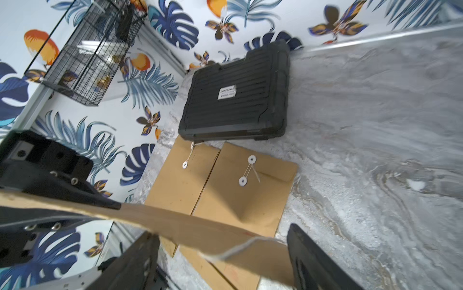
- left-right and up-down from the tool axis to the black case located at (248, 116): 62 mm to the right; 51 mm down.
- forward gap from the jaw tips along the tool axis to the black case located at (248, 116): 361 mm.
